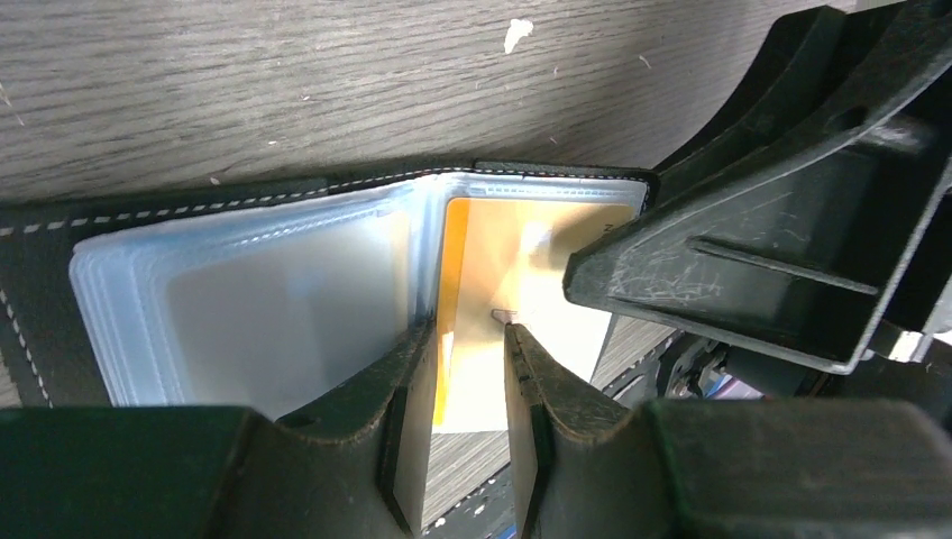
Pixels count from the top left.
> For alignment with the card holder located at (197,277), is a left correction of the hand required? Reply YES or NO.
YES.
